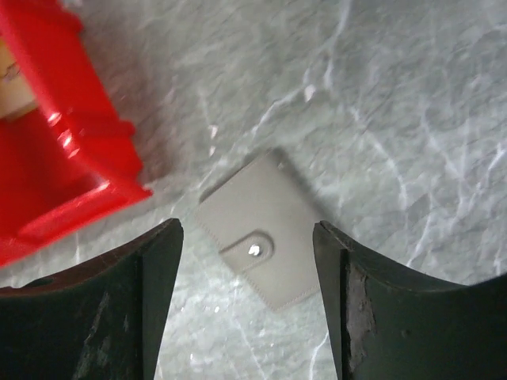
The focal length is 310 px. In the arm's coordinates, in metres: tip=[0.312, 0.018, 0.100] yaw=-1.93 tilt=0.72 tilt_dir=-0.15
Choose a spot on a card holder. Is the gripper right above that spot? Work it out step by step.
Card holder: at (259, 218)
Going straight down, the gripper lands at: (276, 187)
Error right in the picture ≈ -0.013 m
Error up in the picture ≈ -0.025 m
Picture right, in the arm's axes = (cos(yaw), sin(yaw)) = (cos(-1.93), sin(-1.93)) = (-0.352, -0.936)
Picture up, in the arm's axes = (-sin(yaw), cos(yaw)) = (0.936, -0.352)
Move = error right * picture right + error up * picture up = -0.013 * (-0.352, -0.936) + (-0.025) * (0.936, -0.352) = (-0.019, 0.021) m
Target = tip + move = (0.312, 0.018) + (-0.019, 0.021) = (0.293, 0.039) m
Distance to move = sqrt((-0.019)^2 + 0.021^2) = 0.028 m
Lined up (within 0.02 m)? 0.028 >= 0.02, so no
